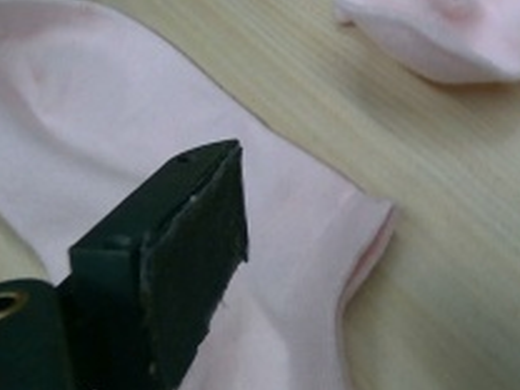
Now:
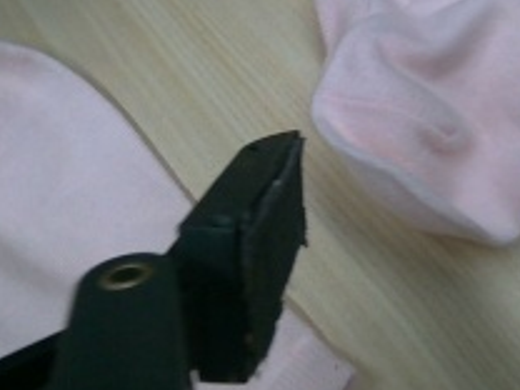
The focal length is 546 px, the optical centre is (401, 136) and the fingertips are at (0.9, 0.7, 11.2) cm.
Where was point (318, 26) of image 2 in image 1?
out of view
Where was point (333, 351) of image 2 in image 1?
[374, 196]
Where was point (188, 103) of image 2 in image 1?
[227, 30]
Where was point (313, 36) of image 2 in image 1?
out of view
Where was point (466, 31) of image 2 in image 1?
out of view
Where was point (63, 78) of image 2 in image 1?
[118, 22]
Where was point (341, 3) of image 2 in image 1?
out of view
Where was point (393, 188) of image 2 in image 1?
[407, 36]
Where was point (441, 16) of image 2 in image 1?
out of view
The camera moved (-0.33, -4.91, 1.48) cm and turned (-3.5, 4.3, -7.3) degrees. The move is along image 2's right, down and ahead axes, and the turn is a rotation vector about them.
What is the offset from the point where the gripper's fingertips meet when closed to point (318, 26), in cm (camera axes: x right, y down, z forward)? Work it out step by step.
Match in image 1: out of view, so can't triangulate
Depth ≈ 18.6 cm
Right of the camera = (x - centre x) * depth / focal length = (318 - 401) * 18.6 / 546 = -2.8 cm
Down from the camera = (y - centre y) * depth / focal length = (26 - 136) * 18.6 / 546 = -3.7 cm
Offset = (right, down, depth) - fingertips = (-2.8, -3.7, 18.6) - (0.9, 0.7, 11.2) = (-3.7, -4.4, 7.4) cm
Between the fingers? no
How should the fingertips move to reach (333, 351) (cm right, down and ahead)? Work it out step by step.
Match in image 1: (374, 196)
Lens distortion: small
Without the rotation = (374, 196) rotated by (3.5, -4.3, 7.3) degrees = (328, 156)
Shift in y = 156 - 351 = -195 px
Pixels from centre = 156 - 136 = 20 px
Depth = (focal length * move down - pixels from centre * move ahead) / shift = (546 * (-4.91) - 20 * 1.48) / (-195) = (-2680.86 - 29.6) / (-195) = -2710.46 / (-195) = 13.9 cm
Right of the camera = (x - centre x) * depth / focal length = (333 - 401) * 13.9 / 546 = -1.7 cm
Down from the camera = (y - centre y) * depth / focal length = (351 - 136) * 13.9 / 546 = 5.5 cm
Offset = (right, down, depth) - fingertips = (-1.7, 5.5, 13.9) - (0.9, 0.7, 11.2) = (-2.6, 4.8, 2.7) cm
Between the fingers? no
